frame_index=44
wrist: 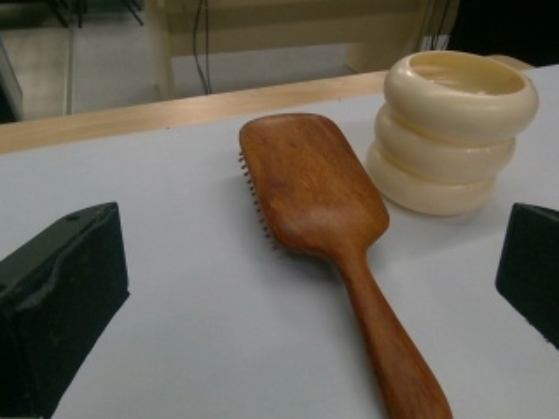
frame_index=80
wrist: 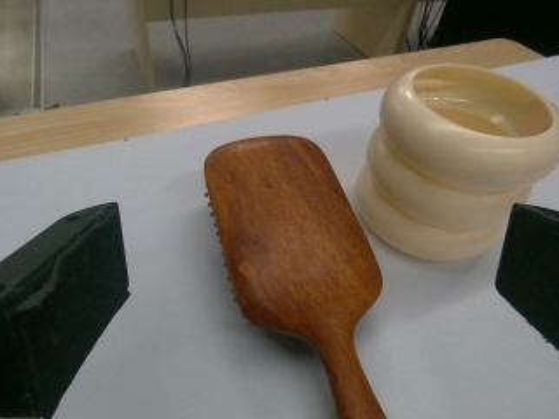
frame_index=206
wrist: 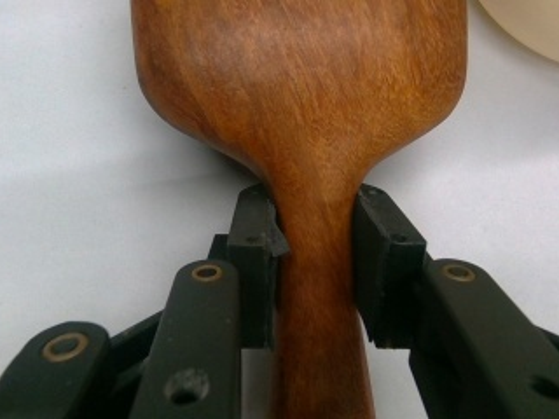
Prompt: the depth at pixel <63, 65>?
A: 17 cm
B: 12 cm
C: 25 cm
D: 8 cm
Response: B

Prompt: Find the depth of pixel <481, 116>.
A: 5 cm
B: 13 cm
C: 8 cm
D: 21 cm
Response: B

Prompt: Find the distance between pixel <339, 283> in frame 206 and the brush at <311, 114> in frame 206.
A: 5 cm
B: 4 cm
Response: B

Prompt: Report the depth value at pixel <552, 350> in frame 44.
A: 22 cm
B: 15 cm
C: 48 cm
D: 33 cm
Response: A

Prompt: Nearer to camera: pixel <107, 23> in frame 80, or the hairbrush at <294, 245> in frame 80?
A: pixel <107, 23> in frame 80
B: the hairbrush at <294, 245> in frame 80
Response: B

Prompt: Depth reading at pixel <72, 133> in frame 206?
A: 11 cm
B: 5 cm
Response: A

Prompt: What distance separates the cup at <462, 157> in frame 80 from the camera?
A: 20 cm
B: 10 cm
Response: A

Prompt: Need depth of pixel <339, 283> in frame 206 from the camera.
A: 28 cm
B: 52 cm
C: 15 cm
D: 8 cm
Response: D

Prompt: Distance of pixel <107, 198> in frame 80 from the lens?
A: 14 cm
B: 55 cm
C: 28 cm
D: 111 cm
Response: C

